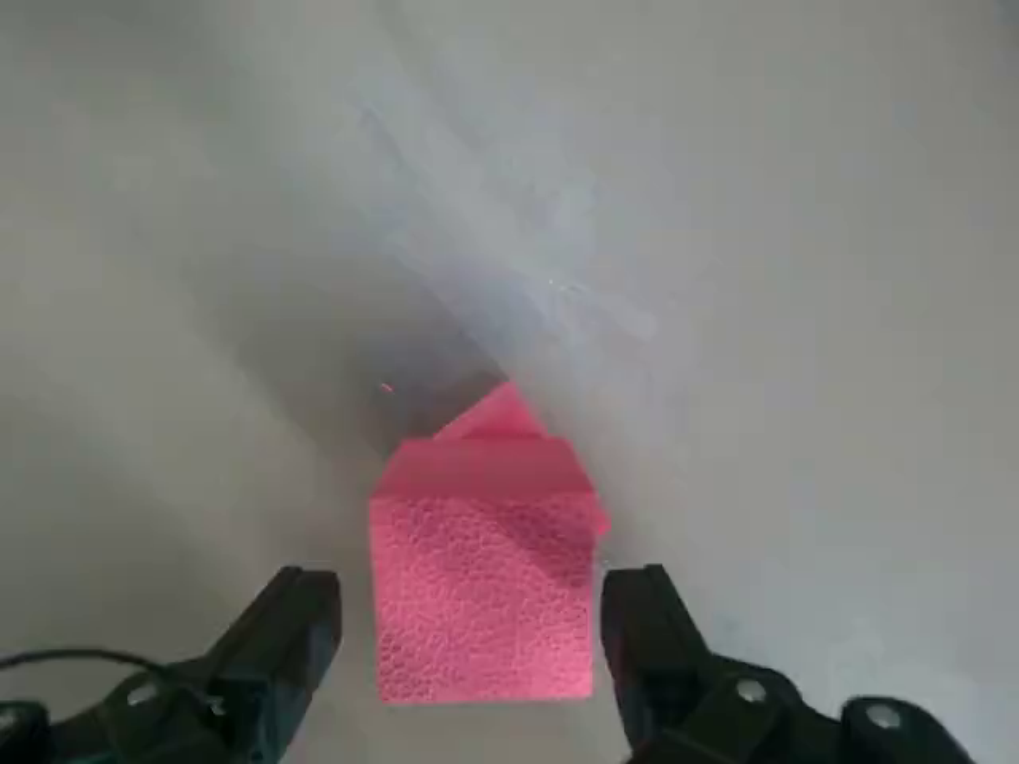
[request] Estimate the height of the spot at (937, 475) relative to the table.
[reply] It's 0.0 cm up.
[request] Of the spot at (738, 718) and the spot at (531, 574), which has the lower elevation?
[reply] It's the spot at (531, 574).
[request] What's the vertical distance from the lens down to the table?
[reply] It's 27.4 cm up.
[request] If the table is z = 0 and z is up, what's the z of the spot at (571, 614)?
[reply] It's 12.3 cm up.
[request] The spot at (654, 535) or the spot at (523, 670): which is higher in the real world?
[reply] It's the spot at (523, 670).
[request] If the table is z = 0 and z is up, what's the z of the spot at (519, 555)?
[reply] Its height is 12.4 cm.
